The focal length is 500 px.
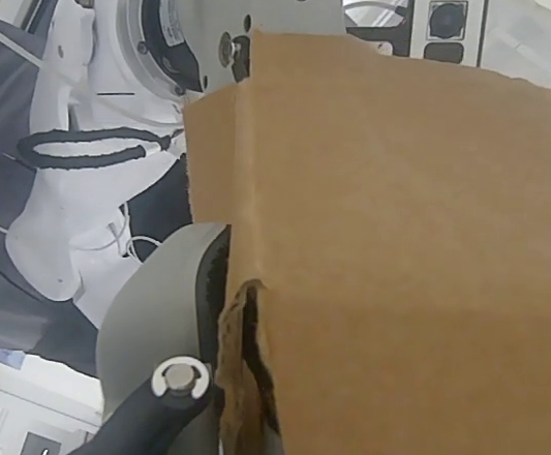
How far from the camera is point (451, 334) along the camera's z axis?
0.239ft

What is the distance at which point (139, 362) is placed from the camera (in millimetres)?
97

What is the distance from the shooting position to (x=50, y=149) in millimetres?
271

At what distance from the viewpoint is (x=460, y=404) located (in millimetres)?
67

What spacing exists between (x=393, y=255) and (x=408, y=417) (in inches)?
1.04

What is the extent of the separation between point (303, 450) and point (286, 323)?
18mm

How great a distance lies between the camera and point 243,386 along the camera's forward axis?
82 millimetres

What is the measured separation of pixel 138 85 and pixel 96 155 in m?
0.047

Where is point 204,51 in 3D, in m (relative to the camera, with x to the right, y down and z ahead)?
(-0.028, -0.070, 0.202)

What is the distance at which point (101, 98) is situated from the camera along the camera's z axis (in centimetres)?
29.8

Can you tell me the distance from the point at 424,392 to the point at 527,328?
0.77 inches

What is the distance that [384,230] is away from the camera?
0.086 m

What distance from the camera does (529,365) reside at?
71 millimetres

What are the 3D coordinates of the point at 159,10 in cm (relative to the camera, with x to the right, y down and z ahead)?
(-5.1, -9.6, 22.4)

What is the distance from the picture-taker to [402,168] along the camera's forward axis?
99 mm

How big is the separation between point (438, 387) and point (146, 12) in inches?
8.59

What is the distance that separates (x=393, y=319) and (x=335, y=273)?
0.011 m

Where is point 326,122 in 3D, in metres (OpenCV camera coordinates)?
(0.011, -0.022, 0.108)
